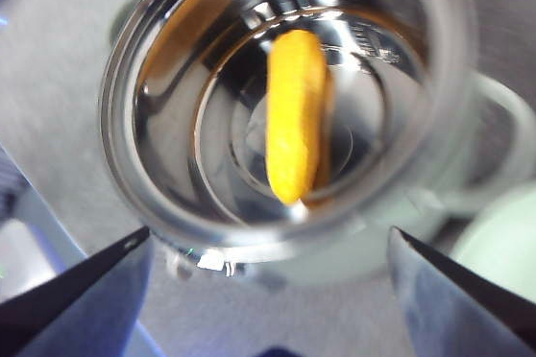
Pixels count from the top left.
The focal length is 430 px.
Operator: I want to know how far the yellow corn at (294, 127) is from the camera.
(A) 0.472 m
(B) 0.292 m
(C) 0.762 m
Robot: (B)
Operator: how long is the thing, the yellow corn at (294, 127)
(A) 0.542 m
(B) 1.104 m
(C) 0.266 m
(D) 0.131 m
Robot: (D)
